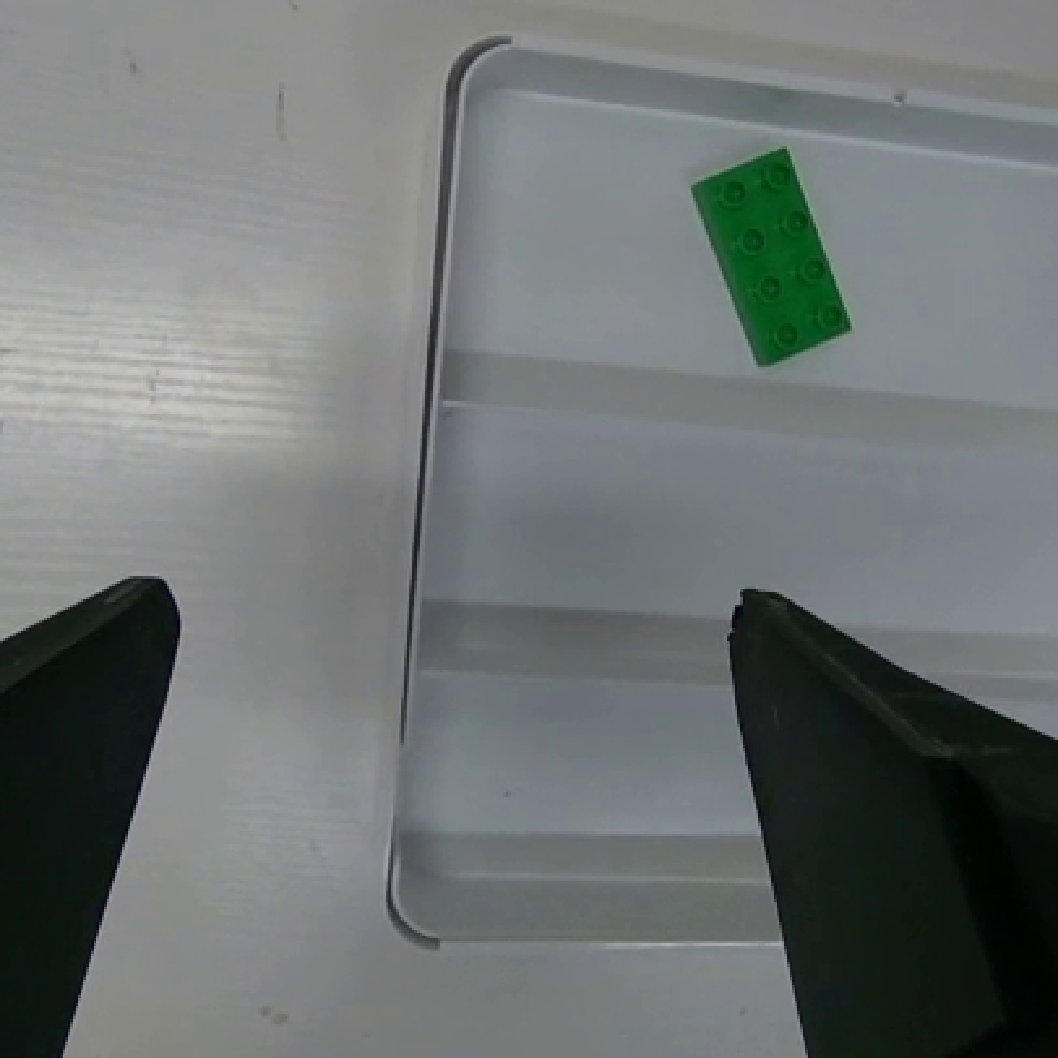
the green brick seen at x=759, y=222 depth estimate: 32.8 cm
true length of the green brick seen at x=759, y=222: 6.2 cm
